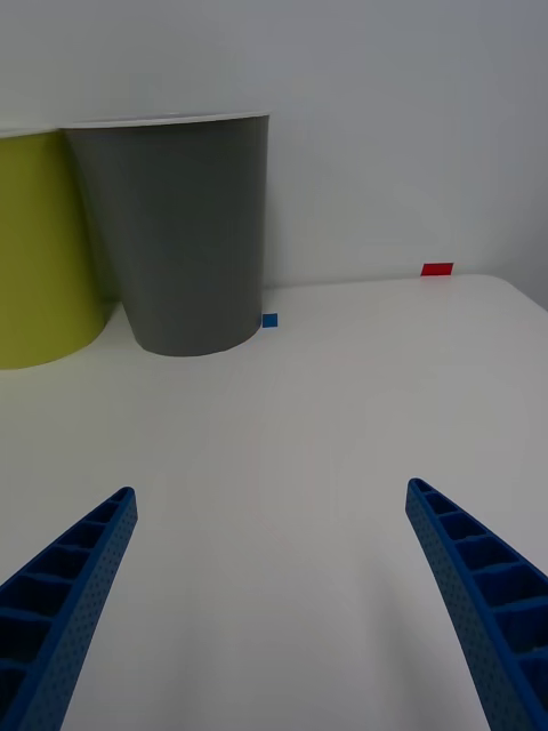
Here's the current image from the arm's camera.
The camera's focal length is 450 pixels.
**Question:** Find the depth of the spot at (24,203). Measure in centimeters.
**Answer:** 45.2 centimeters.

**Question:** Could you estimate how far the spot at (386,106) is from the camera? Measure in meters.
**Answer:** 0.533 meters.

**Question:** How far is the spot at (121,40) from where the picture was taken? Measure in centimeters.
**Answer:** 51.0 centimeters.

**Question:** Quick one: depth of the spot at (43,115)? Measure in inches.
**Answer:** 21.9 inches.

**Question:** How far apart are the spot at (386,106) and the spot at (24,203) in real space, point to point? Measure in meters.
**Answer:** 0.424 meters.

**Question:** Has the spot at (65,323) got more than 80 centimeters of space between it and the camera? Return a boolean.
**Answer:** False

